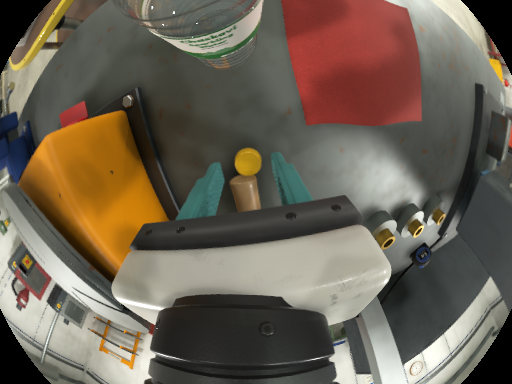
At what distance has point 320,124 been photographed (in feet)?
0.590

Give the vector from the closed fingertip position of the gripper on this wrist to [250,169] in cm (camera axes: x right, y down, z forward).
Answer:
(0.4, 0.1, 1.1)

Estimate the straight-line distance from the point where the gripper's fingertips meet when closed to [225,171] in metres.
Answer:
0.037

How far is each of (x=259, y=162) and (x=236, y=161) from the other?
0.026 m

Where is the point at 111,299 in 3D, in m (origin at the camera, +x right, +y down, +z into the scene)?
(-0.128, 0.095, 0.089)

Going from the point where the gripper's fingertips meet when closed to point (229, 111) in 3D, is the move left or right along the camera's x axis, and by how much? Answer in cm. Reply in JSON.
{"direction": "left", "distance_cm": 1.9}

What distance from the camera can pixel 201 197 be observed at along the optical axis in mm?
118

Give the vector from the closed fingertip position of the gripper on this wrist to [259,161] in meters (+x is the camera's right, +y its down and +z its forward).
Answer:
(0.014, -0.007, 0.006)

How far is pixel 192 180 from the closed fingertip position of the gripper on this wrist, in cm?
8.0

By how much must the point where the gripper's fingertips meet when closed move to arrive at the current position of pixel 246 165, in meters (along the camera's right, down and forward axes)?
(-0.001, -0.003, 0.008)

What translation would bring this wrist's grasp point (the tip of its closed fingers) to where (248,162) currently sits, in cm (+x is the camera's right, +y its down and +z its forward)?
(0.2, -0.6, 0.6)

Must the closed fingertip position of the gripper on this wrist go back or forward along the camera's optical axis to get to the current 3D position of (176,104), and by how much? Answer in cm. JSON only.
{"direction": "back", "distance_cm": 2.2}

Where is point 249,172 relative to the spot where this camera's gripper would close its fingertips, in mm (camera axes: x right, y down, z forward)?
(2, 4, 12)

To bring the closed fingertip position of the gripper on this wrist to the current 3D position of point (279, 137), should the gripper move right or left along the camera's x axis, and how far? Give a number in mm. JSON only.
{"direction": "right", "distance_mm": 37}

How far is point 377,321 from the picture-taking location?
1.026ft

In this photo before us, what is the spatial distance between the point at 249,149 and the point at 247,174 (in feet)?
0.096

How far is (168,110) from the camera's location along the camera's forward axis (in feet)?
0.538

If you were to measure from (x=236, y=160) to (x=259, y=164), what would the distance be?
26mm

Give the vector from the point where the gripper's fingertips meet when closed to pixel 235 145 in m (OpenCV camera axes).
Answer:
(-0.014, -0.027, 0.008)

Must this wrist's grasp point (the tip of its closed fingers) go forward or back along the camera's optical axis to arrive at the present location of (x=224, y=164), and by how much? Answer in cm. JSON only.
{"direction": "forward", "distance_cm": 2.0}
